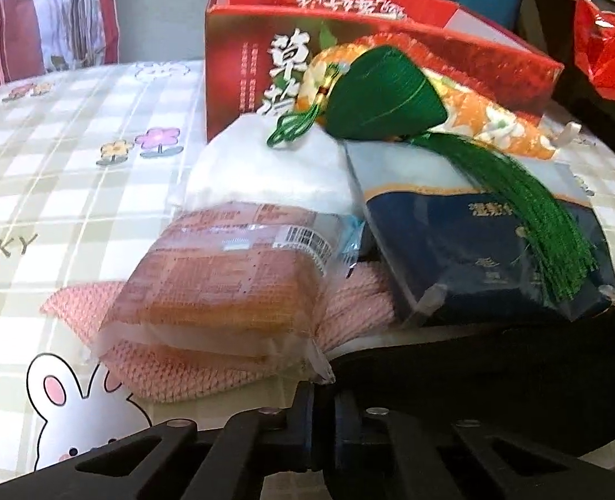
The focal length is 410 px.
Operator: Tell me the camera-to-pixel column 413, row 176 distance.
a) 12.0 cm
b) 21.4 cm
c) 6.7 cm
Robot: b
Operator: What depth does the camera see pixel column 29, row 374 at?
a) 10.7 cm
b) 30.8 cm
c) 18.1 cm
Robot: c
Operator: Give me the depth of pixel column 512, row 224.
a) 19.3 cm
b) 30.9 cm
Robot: a
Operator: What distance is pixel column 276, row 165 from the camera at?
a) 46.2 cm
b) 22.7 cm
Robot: b
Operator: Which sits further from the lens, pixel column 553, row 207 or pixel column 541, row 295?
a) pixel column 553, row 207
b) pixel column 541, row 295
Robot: a
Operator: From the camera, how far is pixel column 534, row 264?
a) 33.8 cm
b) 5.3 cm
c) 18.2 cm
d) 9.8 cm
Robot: c
